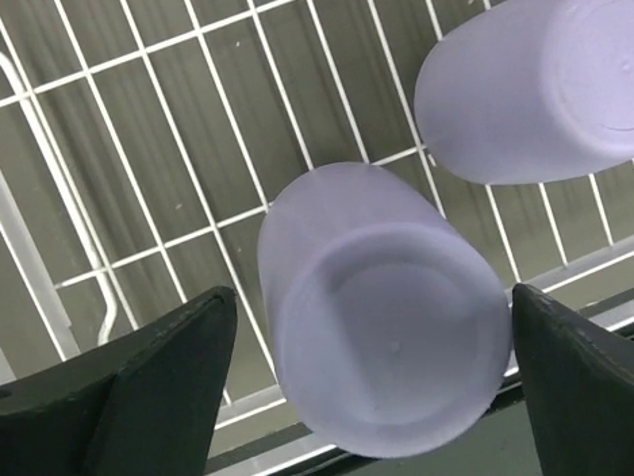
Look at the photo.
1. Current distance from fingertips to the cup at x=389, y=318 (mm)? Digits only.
22
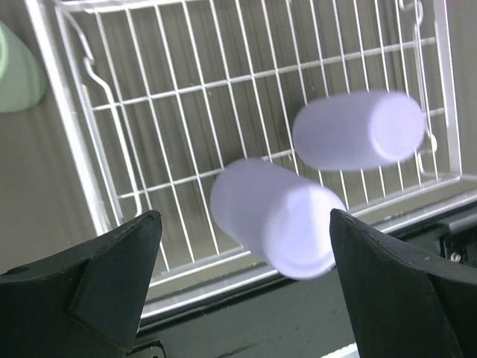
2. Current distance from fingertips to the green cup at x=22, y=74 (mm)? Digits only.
220
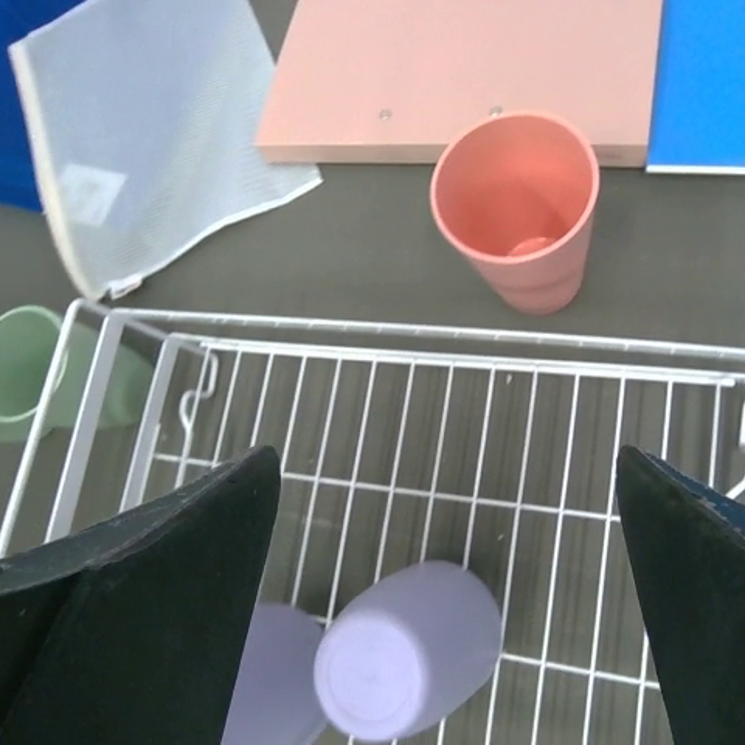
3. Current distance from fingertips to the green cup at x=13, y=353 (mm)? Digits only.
414
